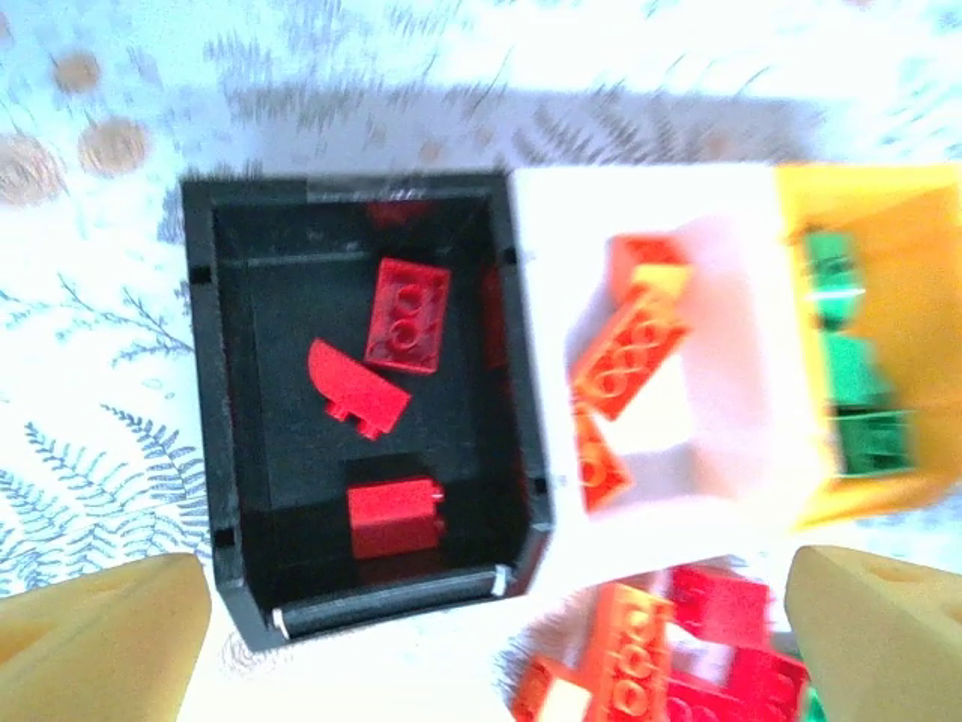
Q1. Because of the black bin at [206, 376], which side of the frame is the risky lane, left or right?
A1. left

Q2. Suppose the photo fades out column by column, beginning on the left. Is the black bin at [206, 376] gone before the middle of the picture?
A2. yes

